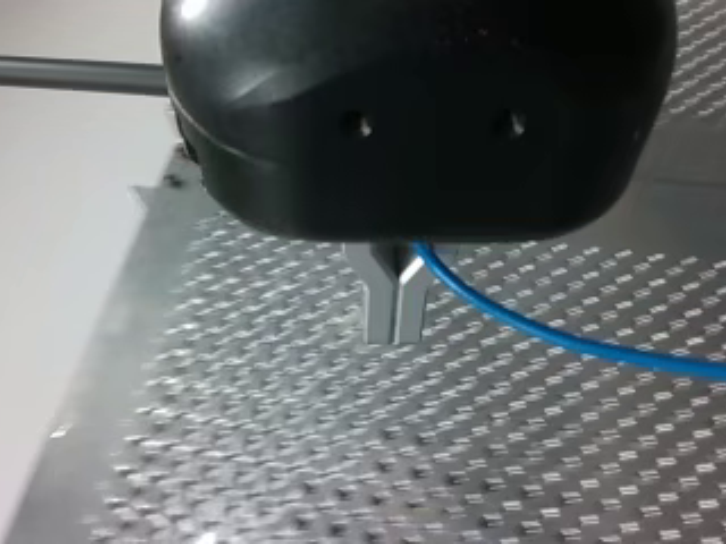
I'm trying to figure out if the surface at (48, 336) or the surface at (361, 411) is closer to the camera. Which? Return JSON. Answer: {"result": "surface at (361, 411)"}
Estimate the true distance between the surface at (48, 336) and the surface at (209, 225). Give it in cm. Return JSON. Answer: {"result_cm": 13.7}
How far is the surface at (91, 107) from where the picture was taken (cm)? Return JSON. Answer: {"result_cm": 63.2}
I'd like the distance from the camera to the surface at (98, 162). Give it in cm. Return JSON. Answer: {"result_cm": 58.4}
